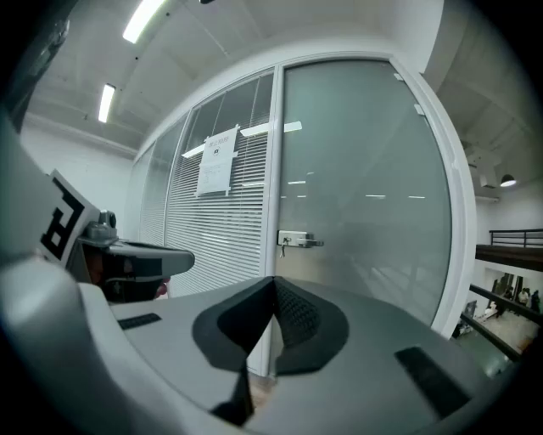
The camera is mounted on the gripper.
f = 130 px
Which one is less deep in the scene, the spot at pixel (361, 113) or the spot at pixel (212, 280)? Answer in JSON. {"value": "spot at pixel (361, 113)"}
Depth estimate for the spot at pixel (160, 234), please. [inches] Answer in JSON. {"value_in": 41.5}
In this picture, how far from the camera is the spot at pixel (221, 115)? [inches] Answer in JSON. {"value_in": 32.8}
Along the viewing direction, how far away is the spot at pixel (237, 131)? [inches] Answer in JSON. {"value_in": 29.2}
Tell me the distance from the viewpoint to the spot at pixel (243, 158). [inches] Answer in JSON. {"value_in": 27.6}
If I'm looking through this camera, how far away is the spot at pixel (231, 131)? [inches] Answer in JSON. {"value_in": 30.0}
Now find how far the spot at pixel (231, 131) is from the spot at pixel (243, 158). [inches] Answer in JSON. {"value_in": 10.8}
